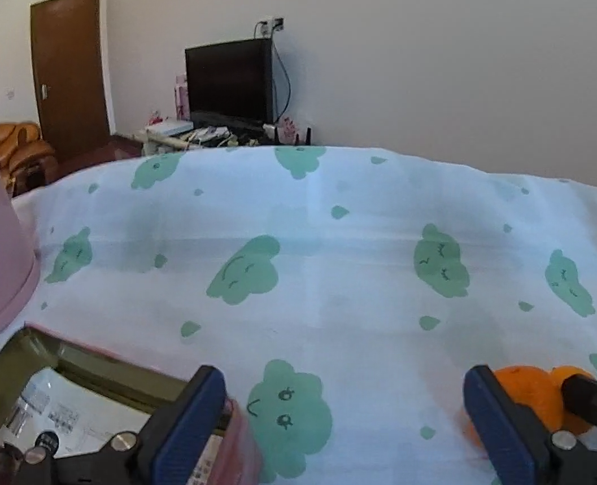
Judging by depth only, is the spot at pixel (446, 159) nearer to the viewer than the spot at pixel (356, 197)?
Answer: no
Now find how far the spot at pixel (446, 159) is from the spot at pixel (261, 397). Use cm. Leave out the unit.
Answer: 125.6
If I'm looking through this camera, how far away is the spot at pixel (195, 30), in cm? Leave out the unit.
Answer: 193.9
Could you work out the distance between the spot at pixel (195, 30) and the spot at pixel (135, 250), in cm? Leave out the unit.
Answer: 227.2
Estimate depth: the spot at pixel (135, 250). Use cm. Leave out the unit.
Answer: 27.1
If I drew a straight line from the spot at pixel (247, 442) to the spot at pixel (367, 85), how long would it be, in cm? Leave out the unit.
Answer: 143.8
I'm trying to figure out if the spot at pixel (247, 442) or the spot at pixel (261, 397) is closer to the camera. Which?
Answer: spot at pixel (247, 442)
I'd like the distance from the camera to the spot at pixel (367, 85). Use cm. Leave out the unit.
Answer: 131.7
